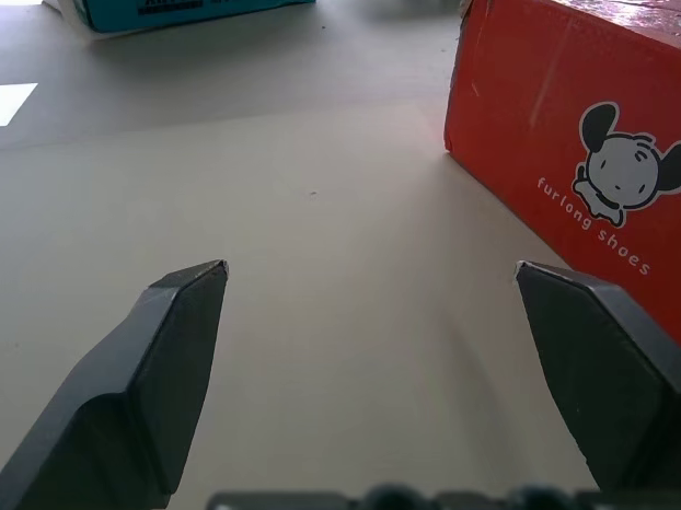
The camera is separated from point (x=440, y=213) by 8 inches.
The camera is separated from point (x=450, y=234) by 7 inches.
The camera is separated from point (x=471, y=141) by 8 inches.
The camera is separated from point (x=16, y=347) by 5 inches.
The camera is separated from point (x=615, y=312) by 3 inches.
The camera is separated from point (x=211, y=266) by 4 inches.
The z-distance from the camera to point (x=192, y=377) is 3 inches.
